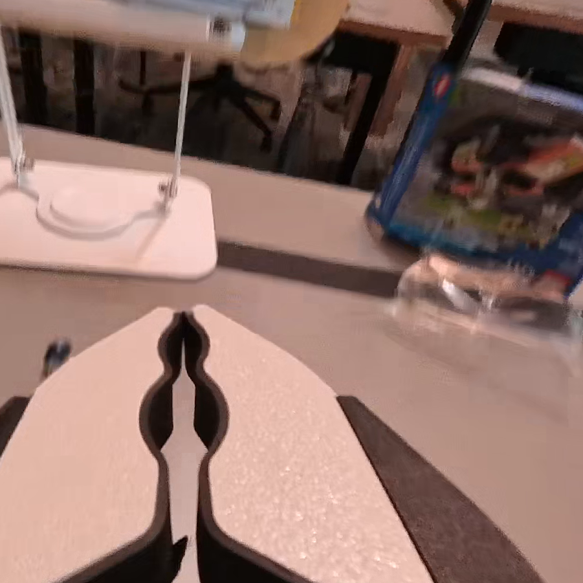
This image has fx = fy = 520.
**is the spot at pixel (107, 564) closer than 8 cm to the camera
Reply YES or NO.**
YES

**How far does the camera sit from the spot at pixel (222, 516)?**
7.0 cm

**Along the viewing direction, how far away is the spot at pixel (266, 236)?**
48.9 cm

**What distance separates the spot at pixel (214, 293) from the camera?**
40.6 cm

